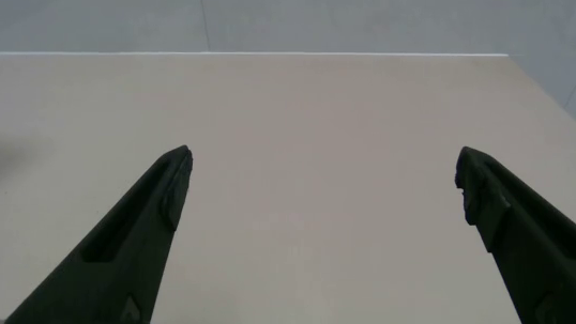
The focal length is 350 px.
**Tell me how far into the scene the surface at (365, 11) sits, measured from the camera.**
0.679 m.

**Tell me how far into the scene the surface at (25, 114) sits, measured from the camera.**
0.549 m.

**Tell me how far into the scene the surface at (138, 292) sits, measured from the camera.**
0.079 m.

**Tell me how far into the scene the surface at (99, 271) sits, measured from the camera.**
0.071 m.

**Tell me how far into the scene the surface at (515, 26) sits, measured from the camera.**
0.673 m.

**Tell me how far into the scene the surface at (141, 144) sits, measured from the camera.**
0.477 m.

